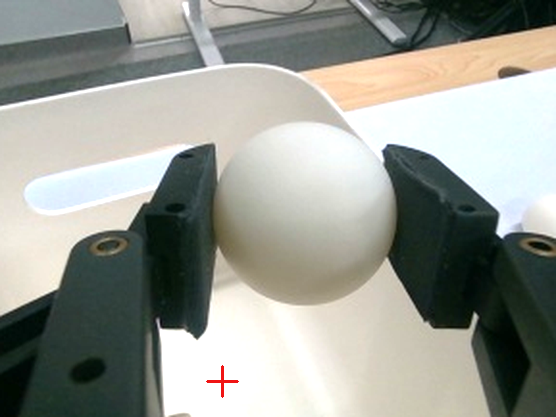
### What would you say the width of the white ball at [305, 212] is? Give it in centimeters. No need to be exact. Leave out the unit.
4

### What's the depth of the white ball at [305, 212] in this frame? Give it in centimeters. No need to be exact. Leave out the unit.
10

